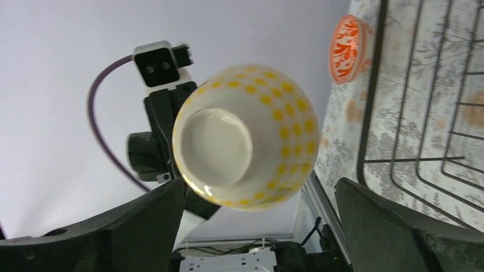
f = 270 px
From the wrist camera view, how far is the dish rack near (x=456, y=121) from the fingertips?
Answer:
About 0.274 m
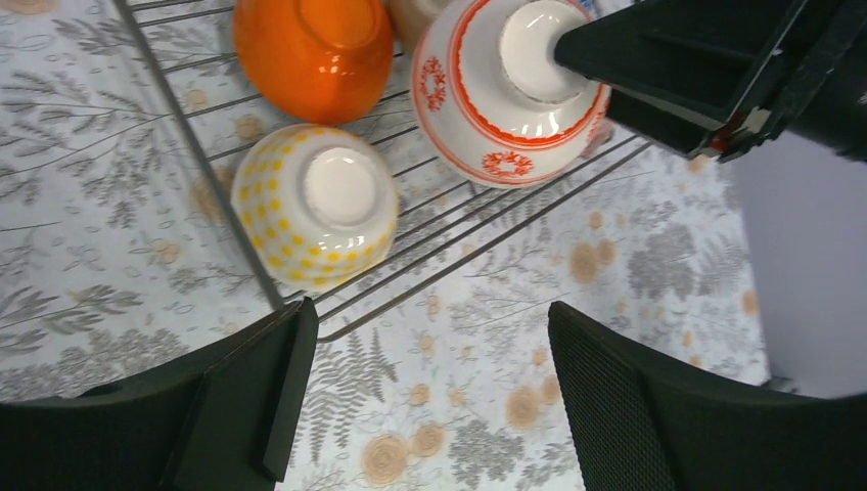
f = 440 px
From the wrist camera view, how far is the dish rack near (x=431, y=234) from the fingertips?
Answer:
About 0.247 m
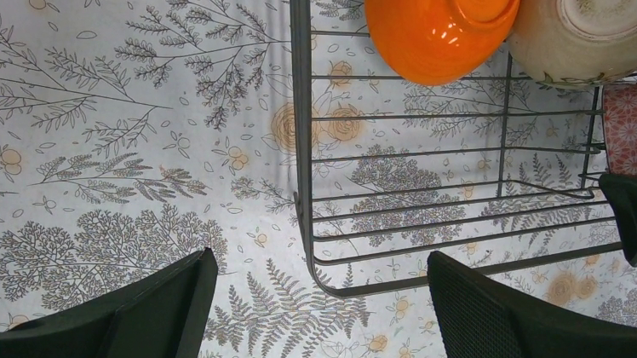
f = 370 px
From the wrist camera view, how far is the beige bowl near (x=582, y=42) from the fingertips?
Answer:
About 0.229 m
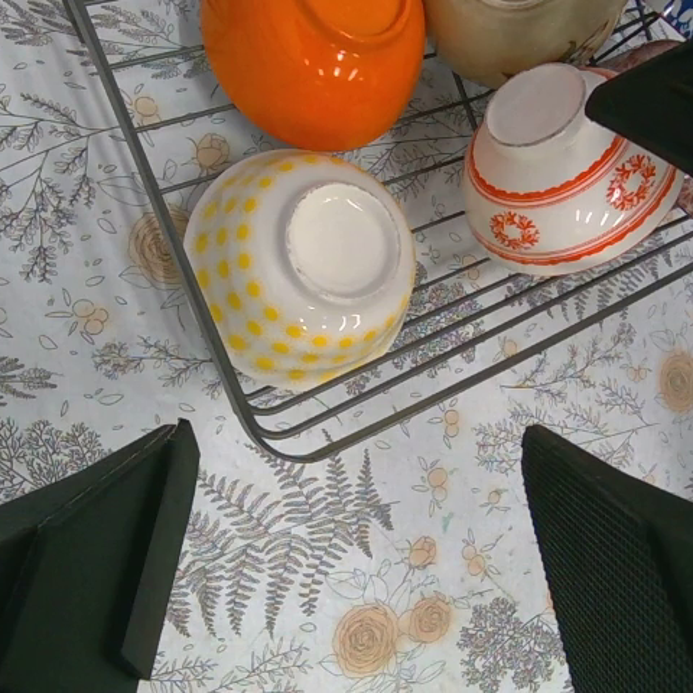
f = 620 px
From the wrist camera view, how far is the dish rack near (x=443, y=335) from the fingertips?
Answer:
About 0.233 m
